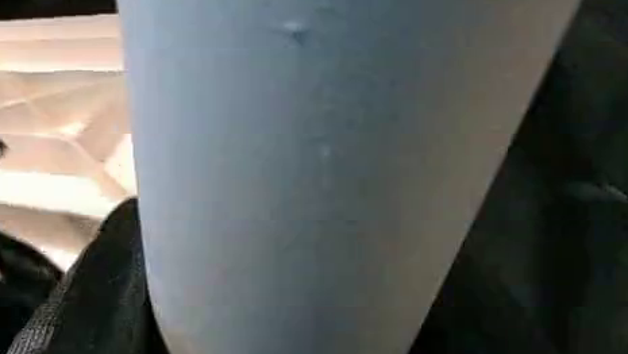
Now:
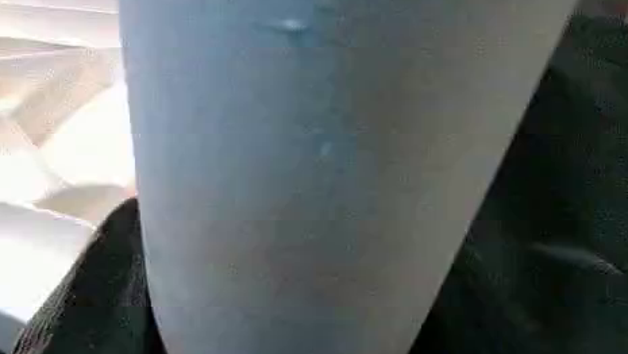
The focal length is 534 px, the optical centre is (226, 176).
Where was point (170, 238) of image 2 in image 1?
on the gripper
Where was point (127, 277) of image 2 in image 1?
on the gripper
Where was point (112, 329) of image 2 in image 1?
on the gripper
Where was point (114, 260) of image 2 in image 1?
on the gripper
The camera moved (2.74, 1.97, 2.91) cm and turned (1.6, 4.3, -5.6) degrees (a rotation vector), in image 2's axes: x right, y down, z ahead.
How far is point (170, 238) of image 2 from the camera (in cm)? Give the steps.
Same point in image 1: it moves with the camera, so can't triangulate
Estimated depth ≈ 6.3 cm
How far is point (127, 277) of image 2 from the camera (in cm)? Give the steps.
Same point in image 1: it moves with the camera, so can't triangulate
Estimated depth ≈ 7.2 cm
